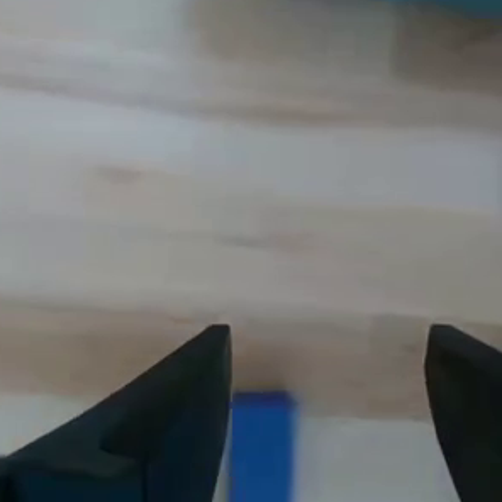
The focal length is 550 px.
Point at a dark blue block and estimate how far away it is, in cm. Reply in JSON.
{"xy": [260, 446], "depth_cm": 20.4}
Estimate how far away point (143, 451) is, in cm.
6.0
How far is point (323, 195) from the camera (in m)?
0.21
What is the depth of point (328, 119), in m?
0.21
